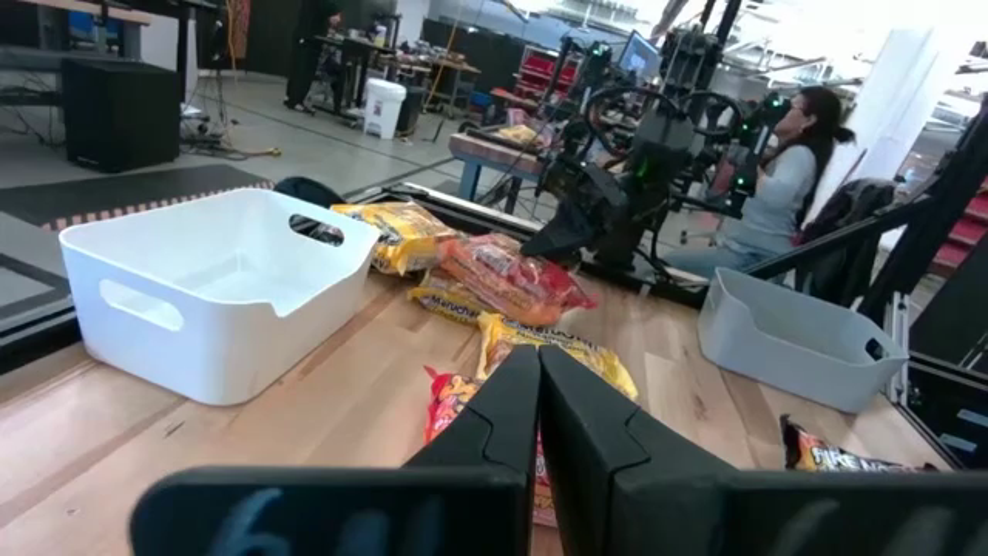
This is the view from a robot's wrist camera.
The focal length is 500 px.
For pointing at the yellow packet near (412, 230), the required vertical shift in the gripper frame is down.
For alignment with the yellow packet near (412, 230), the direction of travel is left.
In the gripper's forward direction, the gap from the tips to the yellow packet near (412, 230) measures 43.0 centimetres.
